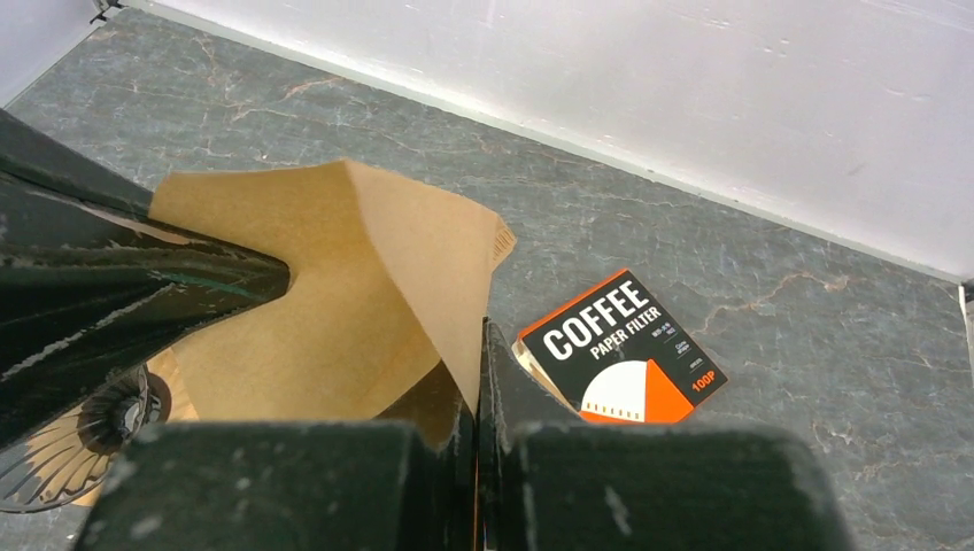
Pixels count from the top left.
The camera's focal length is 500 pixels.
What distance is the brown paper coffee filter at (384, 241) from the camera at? About 10.3 cm.
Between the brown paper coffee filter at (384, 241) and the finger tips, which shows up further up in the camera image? In the camera image, the brown paper coffee filter at (384, 241) appears further up.
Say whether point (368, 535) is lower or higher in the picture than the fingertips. In the picture, point (368, 535) appears lower than the fingertips.
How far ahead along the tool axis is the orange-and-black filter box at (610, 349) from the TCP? That'd be 14.1 cm.
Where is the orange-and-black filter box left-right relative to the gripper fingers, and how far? My estimate is 11.0 cm right.
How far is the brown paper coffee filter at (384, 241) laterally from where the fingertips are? Approximately 1.9 cm left.
